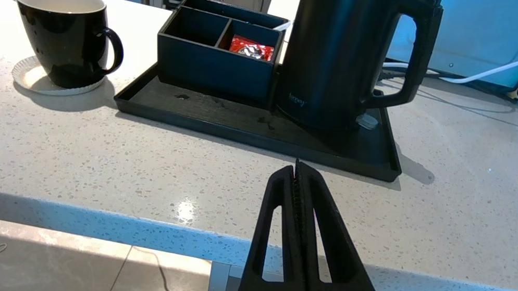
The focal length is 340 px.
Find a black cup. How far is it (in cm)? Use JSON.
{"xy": [66, 42], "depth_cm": 37.5}
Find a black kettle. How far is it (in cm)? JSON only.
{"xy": [334, 62], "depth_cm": 40.6}
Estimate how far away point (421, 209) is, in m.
0.36
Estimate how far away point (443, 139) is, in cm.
49.2
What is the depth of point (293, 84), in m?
0.44
